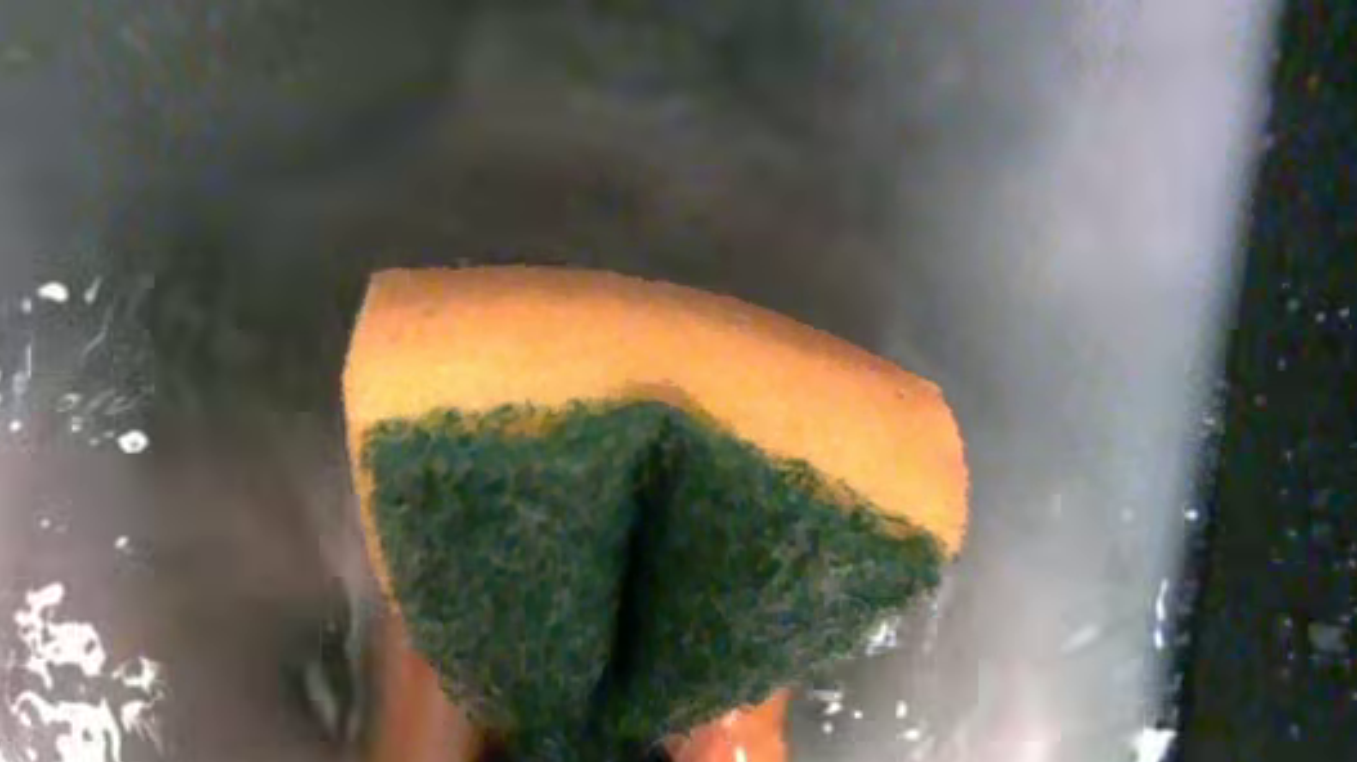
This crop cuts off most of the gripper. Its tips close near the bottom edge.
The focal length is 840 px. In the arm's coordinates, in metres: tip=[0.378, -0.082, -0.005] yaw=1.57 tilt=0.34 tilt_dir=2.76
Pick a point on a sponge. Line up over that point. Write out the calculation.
Sponge: at (642, 557)
Going straight down, the gripper lands at: (563, 760)
Error right in the picture ≈ 0.004 m
Error up in the picture ≈ 0.028 m
Picture right, in the arm's axes = (cos(yaw), sin(yaw)) = (cos(1.57), sin(1.57)) = (0.001, 1.000)
Picture up, in the arm's axes = (-sin(yaw), cos(yaw)) = (-1.000, 0.001)
Move = error right * picture right + error up * picture up = 0.004 * (0.001, 1.000) + 0.028 * (-1.000, 0.001) = (-0.028, 0.004) m
Target = tip + move = (0.378, -0.082) + (-0.028, 0.004) = (0.350, -0.078) m
Distance to move = sqrt((-0.028)^2 + 0.004^2) = 0.028 m
Lined up before moving (within 0.02 m)? 0.028 >= 0.02, so no
